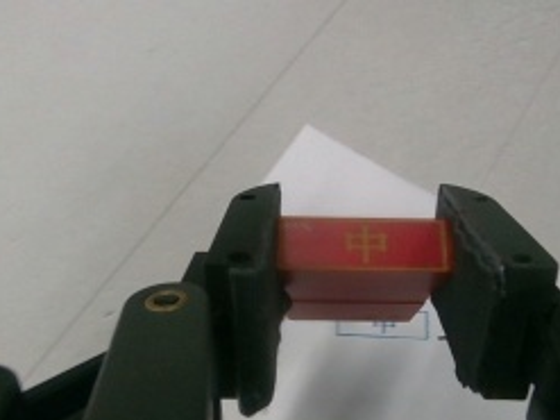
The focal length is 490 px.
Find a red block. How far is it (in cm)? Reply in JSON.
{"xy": [361, 266], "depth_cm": 8.4}
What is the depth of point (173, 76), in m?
0.200
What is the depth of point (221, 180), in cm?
18.2
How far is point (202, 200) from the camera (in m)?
0.179
